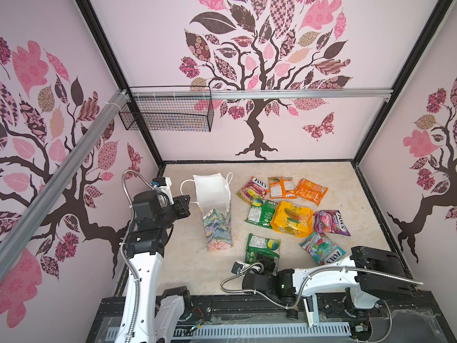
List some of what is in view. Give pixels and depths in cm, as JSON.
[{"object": "black wire basket", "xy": [186, 112], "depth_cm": 81.0}]
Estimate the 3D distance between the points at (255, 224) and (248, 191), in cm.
18.5
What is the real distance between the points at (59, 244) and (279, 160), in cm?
103.5
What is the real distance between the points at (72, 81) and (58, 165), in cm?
27.4
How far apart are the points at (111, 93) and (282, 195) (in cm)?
86.8
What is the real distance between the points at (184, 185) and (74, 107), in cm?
42.2
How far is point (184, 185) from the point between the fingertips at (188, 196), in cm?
5.6
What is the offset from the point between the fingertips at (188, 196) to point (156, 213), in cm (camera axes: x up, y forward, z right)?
-2.8, -19.4, -2.5
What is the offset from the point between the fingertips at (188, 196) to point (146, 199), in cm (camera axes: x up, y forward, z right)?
1.1, -21.5, -4.2
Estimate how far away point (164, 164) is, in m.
1.229
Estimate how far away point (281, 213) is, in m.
0.948
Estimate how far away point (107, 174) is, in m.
0.818
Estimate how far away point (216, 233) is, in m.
0.823
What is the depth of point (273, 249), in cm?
87.2
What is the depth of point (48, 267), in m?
0.576
